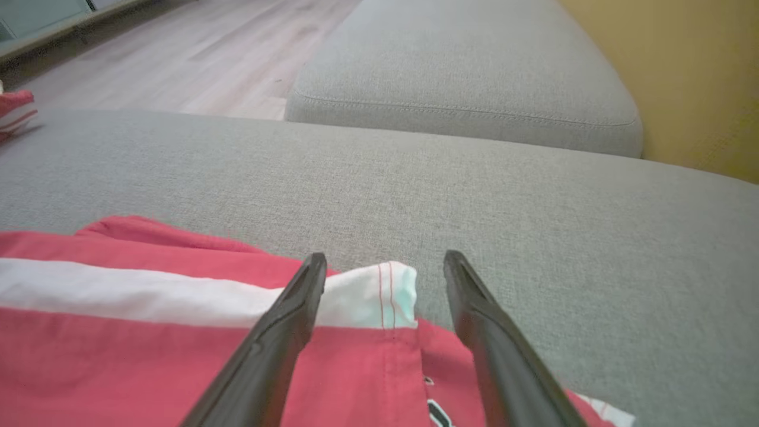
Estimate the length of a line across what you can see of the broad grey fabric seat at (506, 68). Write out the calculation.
Physical span: about 49.1 cm
Edges: (320, 49), (620, 81)
Span in the image = sqrt((620 - 320)^2 + (81 - 49)^2) = 302 px
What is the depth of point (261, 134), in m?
0.302
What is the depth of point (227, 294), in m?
0.126
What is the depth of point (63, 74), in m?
1.387
